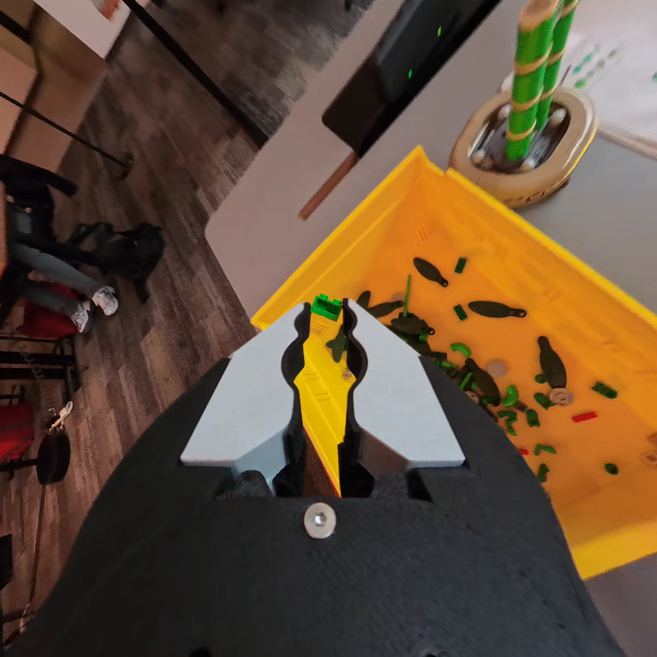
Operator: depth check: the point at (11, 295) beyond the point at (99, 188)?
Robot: no
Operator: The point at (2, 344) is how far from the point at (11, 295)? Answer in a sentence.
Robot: Measured point to point, the point at (11, 295) and the point at (2, 344) are 5 ft apart.
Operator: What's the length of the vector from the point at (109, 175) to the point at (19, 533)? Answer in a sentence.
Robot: Taking depth into account, the point at (109, 175) and the point at (19, 533) are 11 ft apart.
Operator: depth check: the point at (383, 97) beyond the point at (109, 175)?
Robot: no
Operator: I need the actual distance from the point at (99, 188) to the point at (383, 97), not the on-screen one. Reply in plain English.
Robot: Straight-line distance, the point at (99, 188) to the point at (383, 97): 11 ft.
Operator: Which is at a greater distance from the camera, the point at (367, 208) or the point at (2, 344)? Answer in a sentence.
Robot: From the camera's viewpoint, the farther of the point at (367, 208) and the point at (2, 344) is the point at (2, 344).
